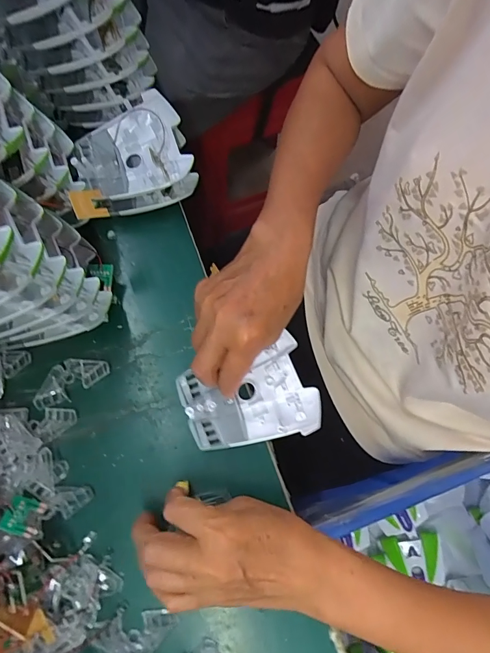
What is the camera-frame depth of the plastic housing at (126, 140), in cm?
37.6
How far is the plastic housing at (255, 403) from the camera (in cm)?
33.3
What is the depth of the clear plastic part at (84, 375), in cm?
34.6
